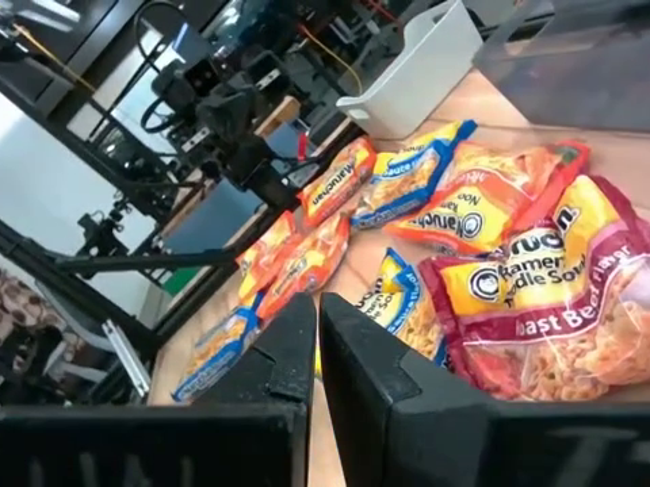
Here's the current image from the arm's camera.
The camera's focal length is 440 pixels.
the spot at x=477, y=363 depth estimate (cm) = 26.2
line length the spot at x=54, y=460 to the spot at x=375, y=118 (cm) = 61.4
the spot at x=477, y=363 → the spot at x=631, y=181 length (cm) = 16.6
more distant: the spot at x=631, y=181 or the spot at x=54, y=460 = spot at x=631, y=181
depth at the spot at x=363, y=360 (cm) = 7.3
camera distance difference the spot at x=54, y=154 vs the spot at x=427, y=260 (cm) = 245.7
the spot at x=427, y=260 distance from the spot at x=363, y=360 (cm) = 23.2
